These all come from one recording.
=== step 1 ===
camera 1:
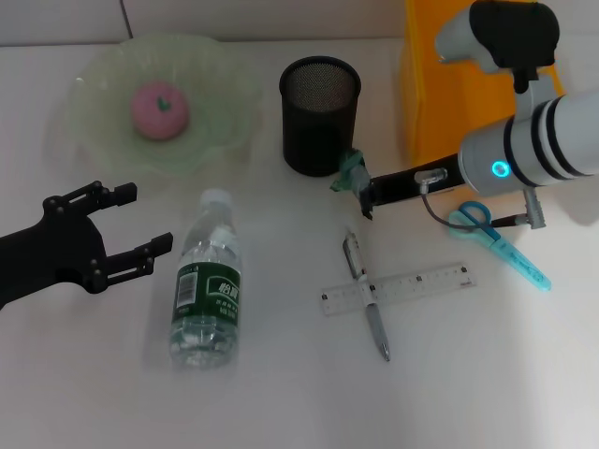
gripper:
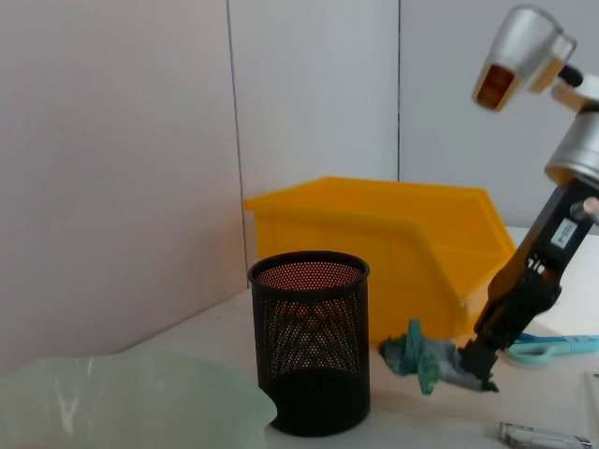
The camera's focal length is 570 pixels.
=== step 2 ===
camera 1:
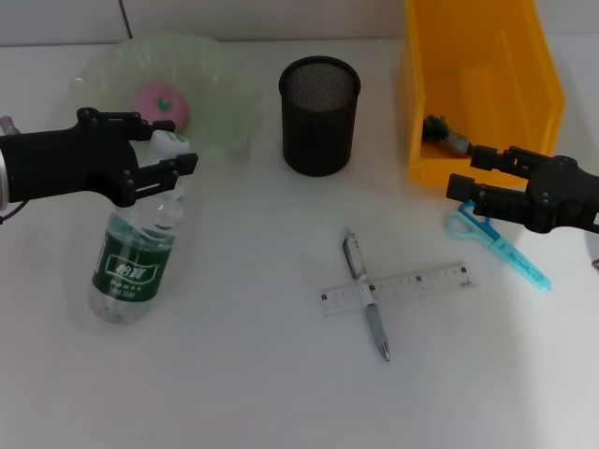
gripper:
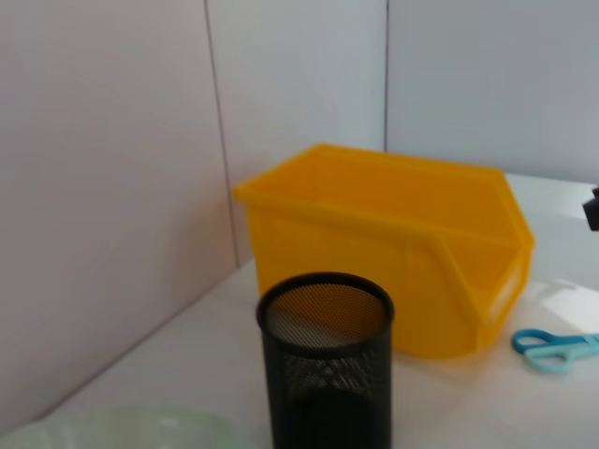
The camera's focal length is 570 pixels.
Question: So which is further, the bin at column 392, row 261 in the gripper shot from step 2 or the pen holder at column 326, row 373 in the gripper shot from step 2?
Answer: bin

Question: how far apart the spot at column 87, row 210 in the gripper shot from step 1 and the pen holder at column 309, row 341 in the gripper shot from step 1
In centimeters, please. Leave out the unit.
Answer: 22.1

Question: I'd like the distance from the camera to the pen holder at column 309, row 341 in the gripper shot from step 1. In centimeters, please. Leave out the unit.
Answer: 36.6

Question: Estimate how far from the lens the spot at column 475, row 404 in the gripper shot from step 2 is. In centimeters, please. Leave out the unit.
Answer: 41.1

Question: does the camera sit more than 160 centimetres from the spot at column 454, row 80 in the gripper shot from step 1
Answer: Nope.

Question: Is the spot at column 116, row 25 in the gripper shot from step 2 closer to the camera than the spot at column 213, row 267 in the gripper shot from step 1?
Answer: Yep.

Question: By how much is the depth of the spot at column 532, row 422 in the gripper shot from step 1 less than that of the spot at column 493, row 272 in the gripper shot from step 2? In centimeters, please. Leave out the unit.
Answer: 11.4

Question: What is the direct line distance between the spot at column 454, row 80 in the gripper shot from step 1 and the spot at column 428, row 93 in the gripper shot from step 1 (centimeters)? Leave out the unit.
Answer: 4.3

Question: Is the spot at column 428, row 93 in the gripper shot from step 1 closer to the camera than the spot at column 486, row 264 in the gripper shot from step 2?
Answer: Nope.

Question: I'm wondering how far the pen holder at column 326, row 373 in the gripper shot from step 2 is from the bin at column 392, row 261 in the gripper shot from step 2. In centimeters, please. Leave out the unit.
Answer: 12.8

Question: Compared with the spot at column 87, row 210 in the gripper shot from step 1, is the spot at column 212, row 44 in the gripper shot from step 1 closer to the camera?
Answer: Nope.

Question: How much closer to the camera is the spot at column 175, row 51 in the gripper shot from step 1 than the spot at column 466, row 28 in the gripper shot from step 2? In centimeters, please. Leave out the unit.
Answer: 26.4

